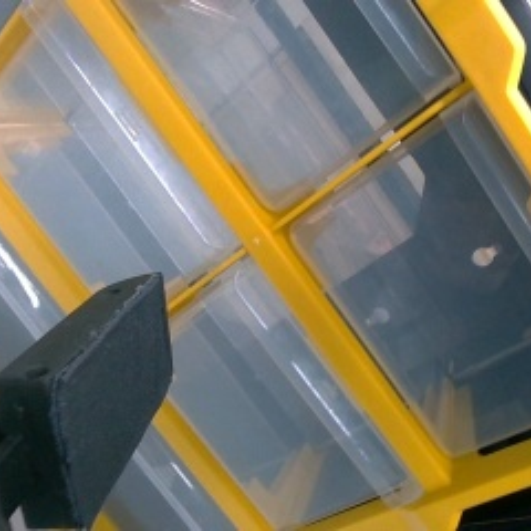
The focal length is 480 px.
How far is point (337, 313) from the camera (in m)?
0.186
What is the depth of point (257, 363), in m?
0.199
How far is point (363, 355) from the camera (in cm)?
18.5
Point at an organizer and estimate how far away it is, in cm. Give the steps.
Position in the image: (65, 136)
Edges: (11, 62), (178, 288)
Apparent size = sqrt((178 - 11)^2 + (288 - 62)^2) = 281 px
Physical size: about 11.1 cm
Distance from the camera = focal length * physical size / apparent size = 480 * 11.1 / 281 = 19.0 cm
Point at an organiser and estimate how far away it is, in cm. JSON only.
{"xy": [302, 74], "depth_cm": 16.1}
